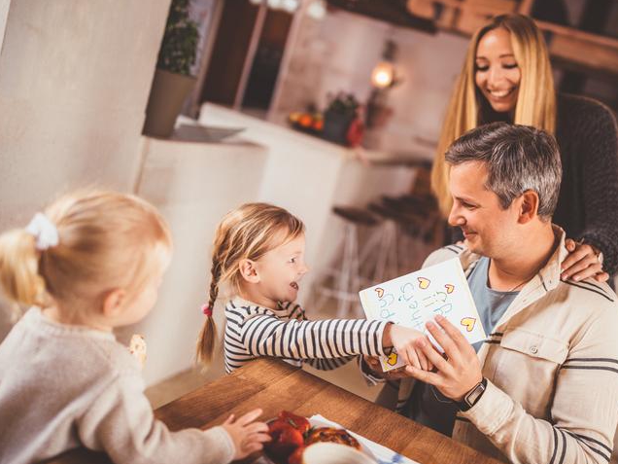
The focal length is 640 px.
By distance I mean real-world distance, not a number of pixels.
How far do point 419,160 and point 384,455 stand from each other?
6.01 m

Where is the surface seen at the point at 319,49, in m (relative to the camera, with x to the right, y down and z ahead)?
(0.13, -2.30, 8.07)

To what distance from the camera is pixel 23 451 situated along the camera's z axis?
0.97m

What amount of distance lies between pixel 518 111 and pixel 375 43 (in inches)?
275

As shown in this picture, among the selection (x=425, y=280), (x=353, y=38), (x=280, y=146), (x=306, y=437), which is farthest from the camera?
(x=353, y=38)

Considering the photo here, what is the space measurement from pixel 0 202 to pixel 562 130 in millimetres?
1807

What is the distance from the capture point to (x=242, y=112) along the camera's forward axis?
527cm

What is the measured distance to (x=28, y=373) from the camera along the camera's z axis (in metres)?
0.96

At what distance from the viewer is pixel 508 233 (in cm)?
157

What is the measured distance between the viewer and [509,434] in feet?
4.39

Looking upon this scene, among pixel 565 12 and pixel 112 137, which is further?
pixel 565 12

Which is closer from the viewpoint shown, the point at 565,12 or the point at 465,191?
the point at 465,191

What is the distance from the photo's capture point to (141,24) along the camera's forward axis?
2195 millimetres

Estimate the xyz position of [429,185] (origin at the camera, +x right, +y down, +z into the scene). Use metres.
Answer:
(1.36, -0.53, 7.27)

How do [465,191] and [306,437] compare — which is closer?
[306,437]

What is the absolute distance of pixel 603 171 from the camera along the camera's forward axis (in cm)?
206

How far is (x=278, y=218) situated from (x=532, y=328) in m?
0.69

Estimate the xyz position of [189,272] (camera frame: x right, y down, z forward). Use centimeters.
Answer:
(-60, 21, 324)

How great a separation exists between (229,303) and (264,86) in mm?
6697

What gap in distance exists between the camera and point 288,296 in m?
1.65

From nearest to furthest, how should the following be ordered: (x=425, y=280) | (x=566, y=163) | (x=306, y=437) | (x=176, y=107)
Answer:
(x=306, y=437)
(x=425, y=280)
(x=566, y=163)
(x=176, y=107)

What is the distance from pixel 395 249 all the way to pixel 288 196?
7.56 ft

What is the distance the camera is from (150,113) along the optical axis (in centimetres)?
254
